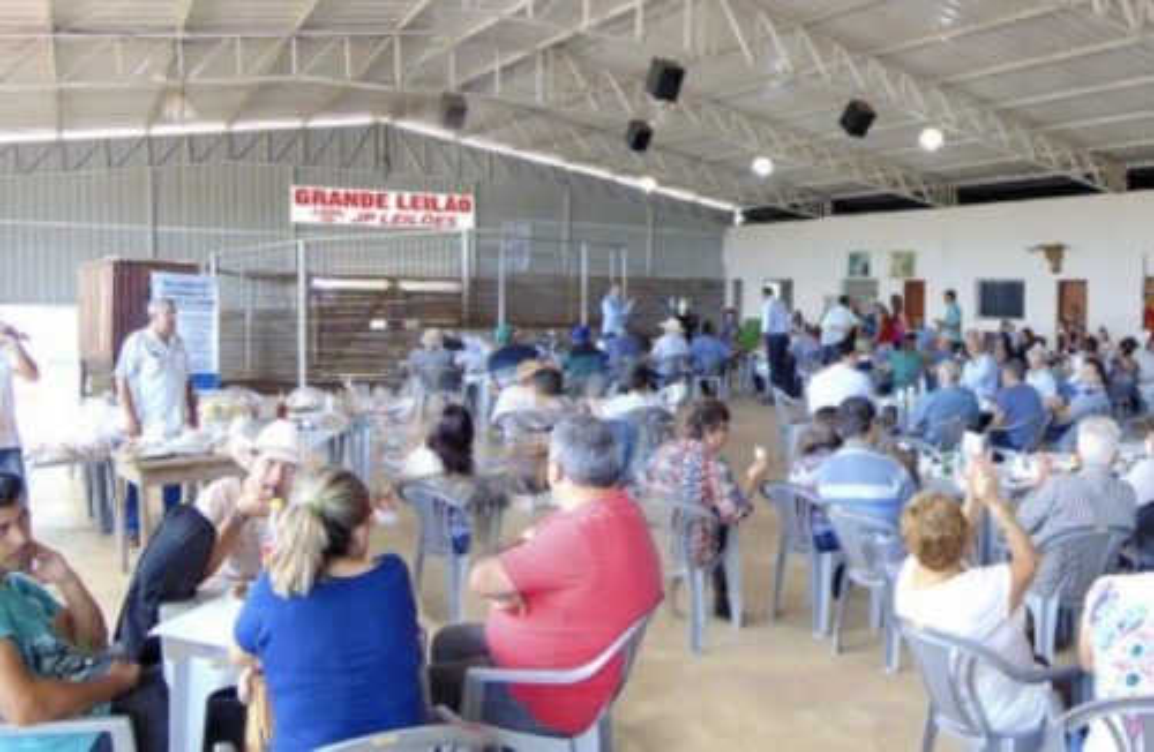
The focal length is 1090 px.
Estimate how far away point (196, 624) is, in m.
2.459
